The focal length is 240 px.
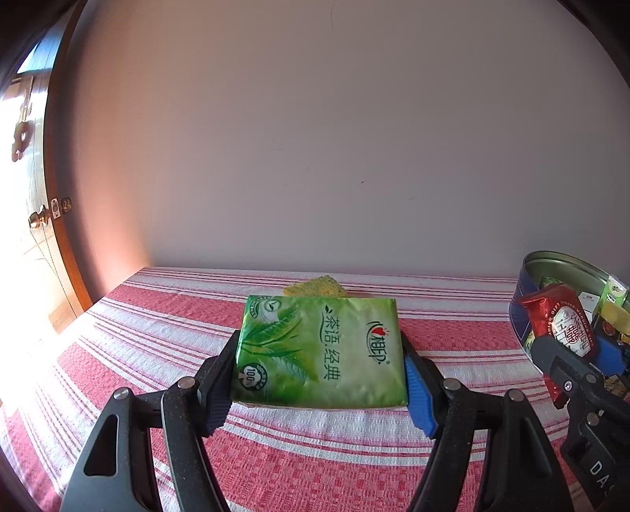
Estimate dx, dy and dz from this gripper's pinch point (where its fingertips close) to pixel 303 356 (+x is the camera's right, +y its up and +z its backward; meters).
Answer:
(-0.006, -0.003, 0.034)

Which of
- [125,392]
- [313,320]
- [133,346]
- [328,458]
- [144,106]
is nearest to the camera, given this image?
[125,392]

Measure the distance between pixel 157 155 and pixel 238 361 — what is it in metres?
0.472

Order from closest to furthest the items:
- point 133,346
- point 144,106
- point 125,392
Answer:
point 125,392 < point 133,346 < point 144,106

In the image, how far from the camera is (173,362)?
0.792ft

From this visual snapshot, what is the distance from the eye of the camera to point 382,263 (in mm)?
383

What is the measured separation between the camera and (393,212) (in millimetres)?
341

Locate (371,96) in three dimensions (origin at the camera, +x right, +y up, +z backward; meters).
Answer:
(0.074, 0.227, -0.268)

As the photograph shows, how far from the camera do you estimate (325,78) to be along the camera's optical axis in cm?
26.7

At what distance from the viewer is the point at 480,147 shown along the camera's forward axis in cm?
26.3

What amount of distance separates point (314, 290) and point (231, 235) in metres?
0.197

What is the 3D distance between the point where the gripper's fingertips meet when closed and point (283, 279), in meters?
0.285

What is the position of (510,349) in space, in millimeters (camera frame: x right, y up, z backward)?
(237, -105, -217)

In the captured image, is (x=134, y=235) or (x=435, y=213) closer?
(x=435, y=213)

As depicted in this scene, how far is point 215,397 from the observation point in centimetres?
7.2

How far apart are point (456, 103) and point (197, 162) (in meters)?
0.425

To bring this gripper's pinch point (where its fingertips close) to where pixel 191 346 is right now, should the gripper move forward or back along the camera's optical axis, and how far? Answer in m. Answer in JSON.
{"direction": "forward", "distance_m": 0.138}

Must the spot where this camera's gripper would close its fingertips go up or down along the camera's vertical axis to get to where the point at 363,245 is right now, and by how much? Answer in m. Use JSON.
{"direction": "up", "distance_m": 0.064}

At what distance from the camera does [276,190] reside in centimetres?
36.3

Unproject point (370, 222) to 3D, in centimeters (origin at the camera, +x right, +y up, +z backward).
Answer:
(7.9, 6.2, -35.5)

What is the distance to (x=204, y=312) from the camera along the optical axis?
33.5 centimetres

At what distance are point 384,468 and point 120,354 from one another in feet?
1.127

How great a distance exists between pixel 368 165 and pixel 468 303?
9.81 inches

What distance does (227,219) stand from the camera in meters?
0.405

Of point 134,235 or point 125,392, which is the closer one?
point 125,392

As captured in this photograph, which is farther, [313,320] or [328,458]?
[328,458]

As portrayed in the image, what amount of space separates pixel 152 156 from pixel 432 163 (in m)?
0.505
